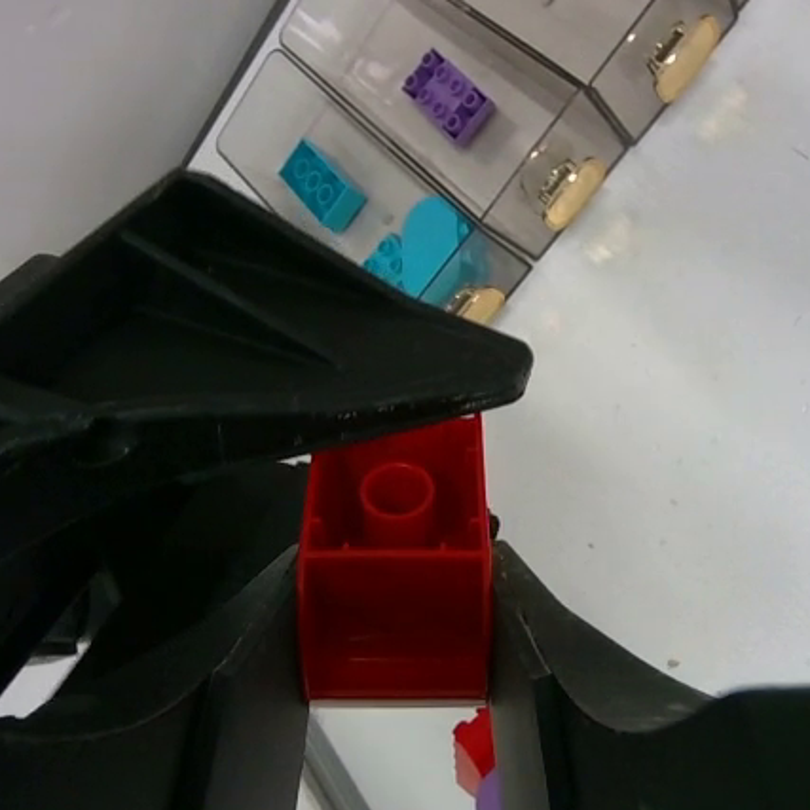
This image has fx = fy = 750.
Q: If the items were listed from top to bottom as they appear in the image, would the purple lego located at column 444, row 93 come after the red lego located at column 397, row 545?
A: no
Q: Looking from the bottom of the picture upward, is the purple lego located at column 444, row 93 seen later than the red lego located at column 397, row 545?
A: yes
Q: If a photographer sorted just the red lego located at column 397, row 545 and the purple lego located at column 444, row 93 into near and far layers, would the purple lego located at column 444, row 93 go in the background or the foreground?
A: the background
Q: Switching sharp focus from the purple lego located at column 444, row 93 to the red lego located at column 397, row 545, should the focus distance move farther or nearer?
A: nearer
